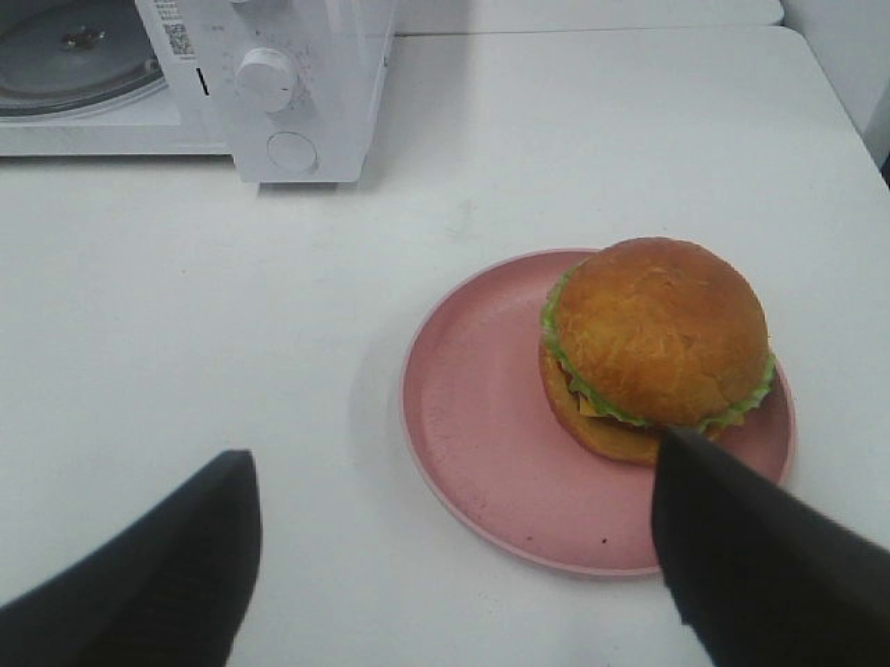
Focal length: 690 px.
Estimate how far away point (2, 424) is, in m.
0.427
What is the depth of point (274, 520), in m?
0.379
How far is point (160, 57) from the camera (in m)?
0.460
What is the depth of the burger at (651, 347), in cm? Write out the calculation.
Real size ≈ 11.9 cm
Endpoints: (546, 390), (760, 304)
Apparent size = √((760 − 546)² + (390 − 304)²) = 231 px
Depth = focal length × real size / apparent size = 690 × 11.9 / 231 = 35.5 cm
